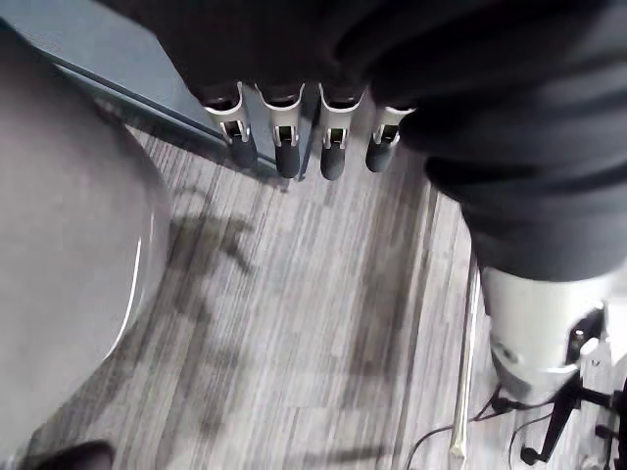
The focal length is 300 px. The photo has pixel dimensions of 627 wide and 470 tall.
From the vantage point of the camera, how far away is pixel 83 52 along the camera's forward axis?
1.215 feet

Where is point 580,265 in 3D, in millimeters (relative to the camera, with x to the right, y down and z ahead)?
(69, 6, 80)

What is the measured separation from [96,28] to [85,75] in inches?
2.61

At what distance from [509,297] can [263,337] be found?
0.57 metres

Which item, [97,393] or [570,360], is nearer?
[570,360]

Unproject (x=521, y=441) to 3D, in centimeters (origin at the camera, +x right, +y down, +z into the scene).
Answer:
(68.5, 67.7, 102.1)

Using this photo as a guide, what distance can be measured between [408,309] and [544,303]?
737 millimetres

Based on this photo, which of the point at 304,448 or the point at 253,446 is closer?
the point at 253,446

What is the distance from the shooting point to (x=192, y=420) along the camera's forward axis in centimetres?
55.1

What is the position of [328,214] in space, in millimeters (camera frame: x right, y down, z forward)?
(15, -68, 693)

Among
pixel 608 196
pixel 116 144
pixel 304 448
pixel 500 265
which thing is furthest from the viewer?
pixel 304 448

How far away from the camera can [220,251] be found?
22.84 inches

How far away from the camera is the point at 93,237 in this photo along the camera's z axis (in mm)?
143

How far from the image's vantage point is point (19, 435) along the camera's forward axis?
138 mm

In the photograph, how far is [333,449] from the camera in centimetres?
68.3

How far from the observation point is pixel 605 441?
1270mm

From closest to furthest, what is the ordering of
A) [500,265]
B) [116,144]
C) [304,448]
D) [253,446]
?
[500,265], [116,144], [253,446], [304,448]

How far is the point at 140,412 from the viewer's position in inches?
20.29

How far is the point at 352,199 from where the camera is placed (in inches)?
28.55

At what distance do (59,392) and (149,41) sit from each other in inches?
17.64

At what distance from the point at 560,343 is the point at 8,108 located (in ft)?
0.71

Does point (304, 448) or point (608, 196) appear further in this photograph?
point (304, 448)

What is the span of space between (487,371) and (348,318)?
1.931 feet
